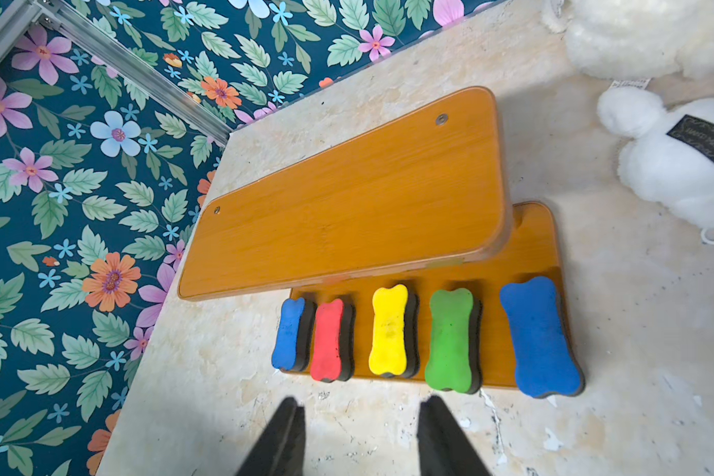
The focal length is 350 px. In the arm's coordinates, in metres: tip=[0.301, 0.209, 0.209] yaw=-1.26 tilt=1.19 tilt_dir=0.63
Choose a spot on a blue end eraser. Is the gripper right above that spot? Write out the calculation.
Blue end eraser: at (539, 334)
Where the gripper would land: (543, 453)
Offset right in the image ≈ 0.022 m
Offset up in the image ≈ 0.061 m
Image right, in the arm's axes = (cos(yaw), sin(yaw)) = (cos(-1.26), sin(-1.26)) = (0.306, -0.952)
Image up, in the arm's axes = (-sin(yaw), cos(yaw)) = (0.952, 0.306)
Move = offset right × image right + offset up × image up = 0.022 × (0.306, -0.952) + 0.061 × (0.952, 0.306) = (0.065, -0.002) m
New position = tip + move = (0.301, 0.209) + (0.065, -0.002) = (0.366, 0.207) m
Distance to move = √(0.065² + (-0.002)²) = 0.065 m
Lined up (within 0.02 m)? 0.065 ≥ 0.02, so no
